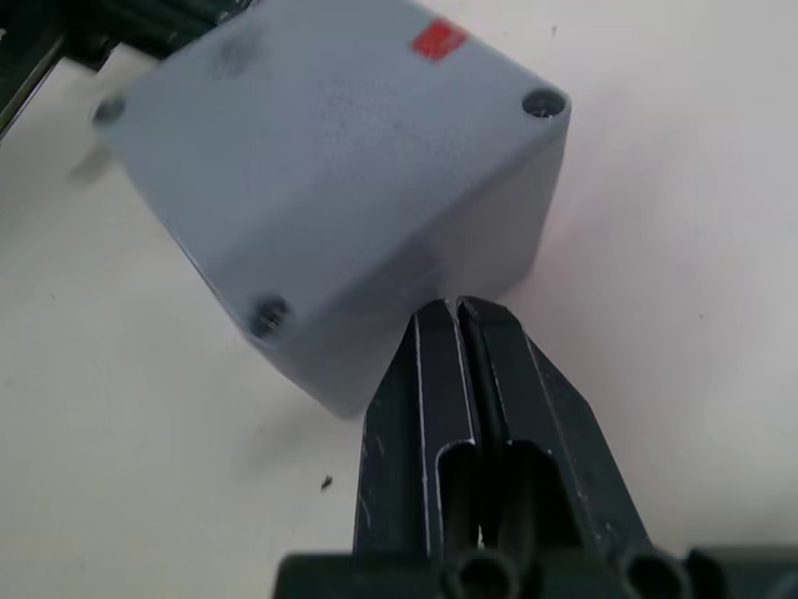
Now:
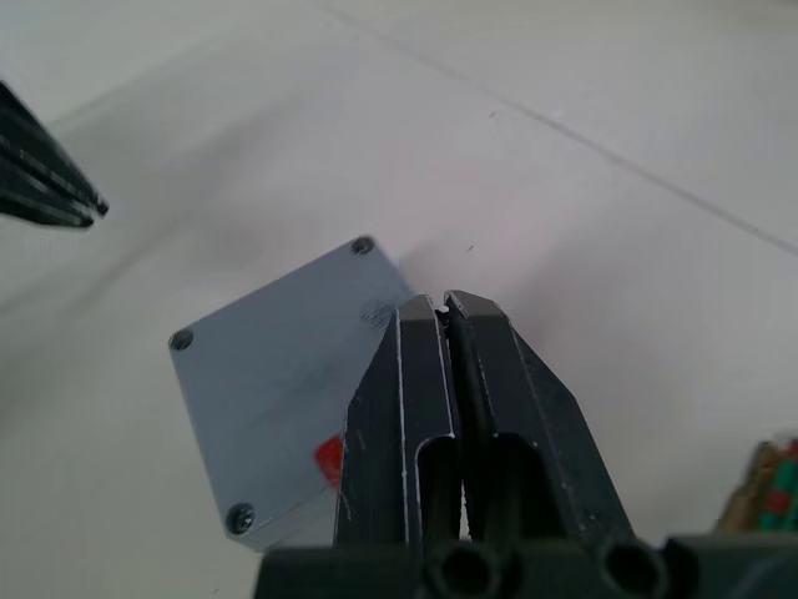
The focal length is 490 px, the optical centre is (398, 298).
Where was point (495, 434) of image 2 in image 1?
on the gripper
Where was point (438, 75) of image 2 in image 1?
out of view
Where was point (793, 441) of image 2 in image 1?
out of view
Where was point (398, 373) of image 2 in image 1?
on the gripper
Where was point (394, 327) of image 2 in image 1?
on the gripper
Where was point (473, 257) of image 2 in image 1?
[548, 32]
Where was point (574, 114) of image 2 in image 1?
out of view
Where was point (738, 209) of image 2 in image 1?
out of view
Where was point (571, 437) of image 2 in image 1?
on the gripper
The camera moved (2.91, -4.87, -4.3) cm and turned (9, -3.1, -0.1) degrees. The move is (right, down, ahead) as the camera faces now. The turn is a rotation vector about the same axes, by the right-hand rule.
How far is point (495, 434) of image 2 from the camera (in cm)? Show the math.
Same point in image 1: it moves with the camera, so can't triangulate
Depth ≈ 6.1 cm
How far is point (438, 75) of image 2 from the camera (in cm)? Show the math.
Same point in image 1: out of view, so can't triangulate
Depth ≈ 33.1 cm
